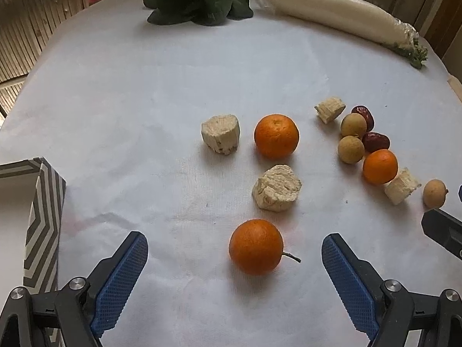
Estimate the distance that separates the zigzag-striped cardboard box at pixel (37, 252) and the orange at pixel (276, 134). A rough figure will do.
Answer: My estimate is 18 centimeters.
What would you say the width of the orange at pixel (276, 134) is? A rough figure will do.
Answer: I'd put it at 3 centimeters.
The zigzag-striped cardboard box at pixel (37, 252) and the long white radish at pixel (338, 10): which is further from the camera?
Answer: The long white radish is further away.
